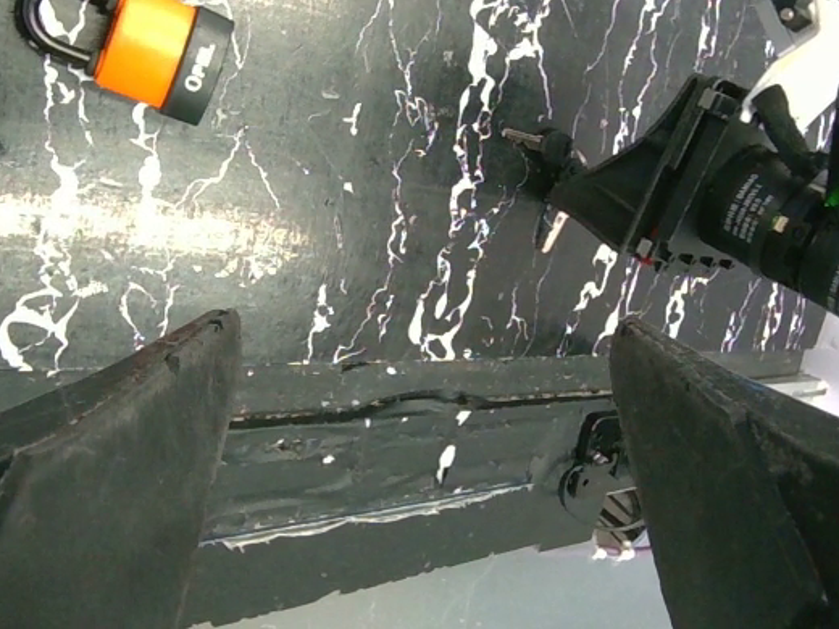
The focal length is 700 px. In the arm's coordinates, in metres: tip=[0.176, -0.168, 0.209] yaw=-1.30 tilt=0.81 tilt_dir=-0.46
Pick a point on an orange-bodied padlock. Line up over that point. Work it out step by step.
Orange-bodied padlock: at (157, 57)
Spot straight below the gripper: (164, 176)
Error right in the picture ≈ -0.005 m
Error up in the picture ≈ 0.051 m
Picture right, in the arm's axes = (cos(yaw), sin(yaw)) = (cos(-1.30), sin(-1.30)) = (0.267, -0.964)
Picture up, in the arm's axes = (-sin(yaw), cos(yaw)) = (0.964, 0.267)
Move = error right · picture right + error up · picture up = -0.005 · (0.267, -0.964) + 0.051 · (0.964, 0.267) = (0.048, 0.018) m
New position = tip + move = (0.176, -0.168) + (0.048, 0.018) = (0.224, -0.150) m
Distance to move = √(0.048² + 0.018²) = 0.051 m
Already lined up (within 0.02 m)? 0.051 ≥ 0.02, so no
